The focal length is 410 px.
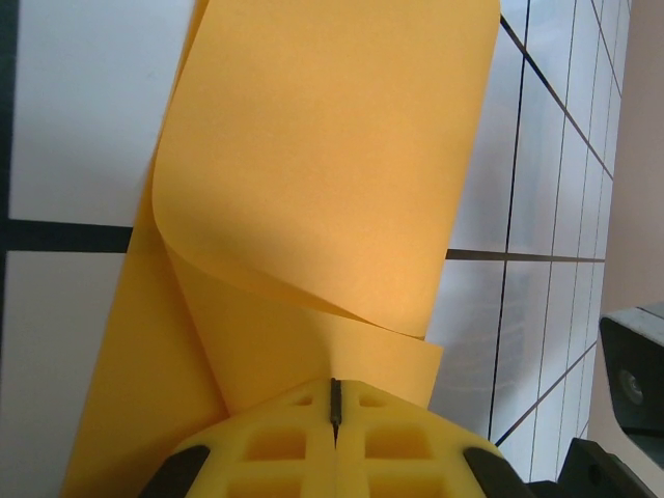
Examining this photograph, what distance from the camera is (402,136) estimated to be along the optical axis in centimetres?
11.7

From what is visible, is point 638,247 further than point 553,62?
Yes

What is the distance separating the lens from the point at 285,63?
0.083m

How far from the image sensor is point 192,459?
0.199 ft

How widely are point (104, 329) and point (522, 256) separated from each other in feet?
0.703

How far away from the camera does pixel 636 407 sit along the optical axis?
0.118 metres

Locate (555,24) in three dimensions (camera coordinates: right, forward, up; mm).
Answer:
(132, 238, 133)

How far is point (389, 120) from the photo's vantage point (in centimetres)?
11.2

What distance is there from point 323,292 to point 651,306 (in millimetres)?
99

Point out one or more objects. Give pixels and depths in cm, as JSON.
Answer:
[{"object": "paper", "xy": [332, 156], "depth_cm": 9.6}]

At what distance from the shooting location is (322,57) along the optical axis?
9.0cm

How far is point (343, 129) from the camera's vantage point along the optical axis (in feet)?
0.321

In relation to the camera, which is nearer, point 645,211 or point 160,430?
point 160,430

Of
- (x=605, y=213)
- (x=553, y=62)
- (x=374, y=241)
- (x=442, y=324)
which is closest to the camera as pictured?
(x=374, y=241)

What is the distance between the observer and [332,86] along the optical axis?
0.094 metres

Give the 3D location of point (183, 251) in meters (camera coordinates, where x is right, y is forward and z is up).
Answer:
(-0.025, 0.069, 0.000)

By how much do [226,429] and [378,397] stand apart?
0.096 feet

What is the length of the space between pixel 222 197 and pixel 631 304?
61.5cm
